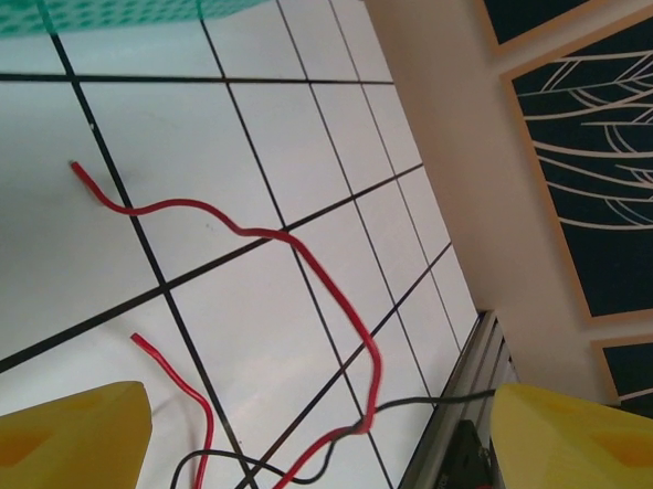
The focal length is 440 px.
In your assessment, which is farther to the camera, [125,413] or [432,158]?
[432,158]

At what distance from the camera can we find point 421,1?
20.74 inches

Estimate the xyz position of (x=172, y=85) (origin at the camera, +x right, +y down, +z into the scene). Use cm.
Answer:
(-8.2, -8.5, 23.1)

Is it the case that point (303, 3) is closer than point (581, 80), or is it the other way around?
point (303, 3)

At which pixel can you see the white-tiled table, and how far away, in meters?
(29,244), 0.155 meters

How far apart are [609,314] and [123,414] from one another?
604 millimetres

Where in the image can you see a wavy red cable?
(288, 240)

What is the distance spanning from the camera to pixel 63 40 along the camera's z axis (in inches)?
7.33

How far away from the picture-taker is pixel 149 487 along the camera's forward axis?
0.169 meters

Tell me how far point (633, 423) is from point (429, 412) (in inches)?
12.74

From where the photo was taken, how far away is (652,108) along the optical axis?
46.2 cm

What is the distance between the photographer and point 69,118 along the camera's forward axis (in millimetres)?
180

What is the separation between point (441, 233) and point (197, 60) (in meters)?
0.347

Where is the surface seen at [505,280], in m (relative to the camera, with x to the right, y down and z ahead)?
(0.238, 0.049, 0.586)

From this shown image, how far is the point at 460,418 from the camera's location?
1.361 feet

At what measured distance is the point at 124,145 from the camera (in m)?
0.198

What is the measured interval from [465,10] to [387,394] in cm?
44.1

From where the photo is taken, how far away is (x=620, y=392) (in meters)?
0.566

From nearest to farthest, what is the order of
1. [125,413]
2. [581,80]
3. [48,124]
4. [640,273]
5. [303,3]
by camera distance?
[125,413] < [48,124] < [303,3] < [581,80] < [640,273]

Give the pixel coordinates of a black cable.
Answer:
[435,400]
